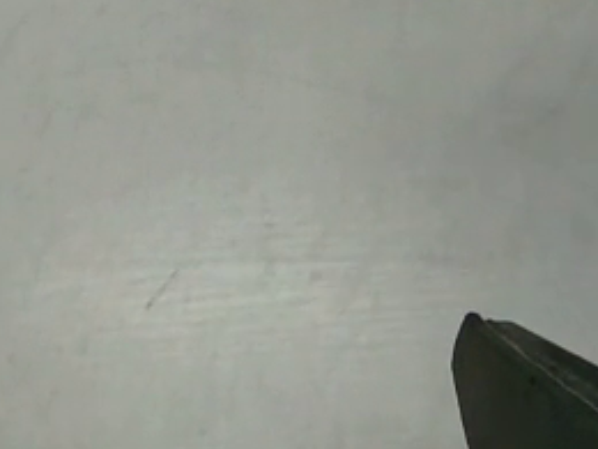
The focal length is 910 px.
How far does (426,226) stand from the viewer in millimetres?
376

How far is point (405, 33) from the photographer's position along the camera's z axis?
1.281 feet

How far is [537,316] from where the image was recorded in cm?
36.2

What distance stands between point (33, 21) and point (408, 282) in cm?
21.9

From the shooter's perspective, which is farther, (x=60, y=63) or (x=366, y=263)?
(x=60, y=63)

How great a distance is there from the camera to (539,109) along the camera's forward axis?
1.228ft

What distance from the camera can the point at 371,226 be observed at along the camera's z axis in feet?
1.250

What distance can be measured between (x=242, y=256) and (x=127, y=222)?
56mm

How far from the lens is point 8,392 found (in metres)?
0.402

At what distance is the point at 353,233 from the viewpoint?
0.382 m

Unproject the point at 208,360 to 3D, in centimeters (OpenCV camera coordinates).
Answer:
(-3.9, 5.8, 38.6)

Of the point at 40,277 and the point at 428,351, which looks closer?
the point at 428,351

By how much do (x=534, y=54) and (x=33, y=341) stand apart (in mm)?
249

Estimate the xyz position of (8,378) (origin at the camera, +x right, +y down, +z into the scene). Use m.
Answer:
(-0.133, 0.071, 0.403)

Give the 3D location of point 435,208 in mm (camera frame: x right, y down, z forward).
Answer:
(55, -7, 376)

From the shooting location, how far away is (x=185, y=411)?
38.4cm

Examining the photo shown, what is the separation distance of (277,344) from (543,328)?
10.5cm

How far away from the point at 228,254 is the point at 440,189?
9.3 cm

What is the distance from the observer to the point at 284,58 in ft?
1.311

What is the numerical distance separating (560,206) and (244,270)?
129 millimetres
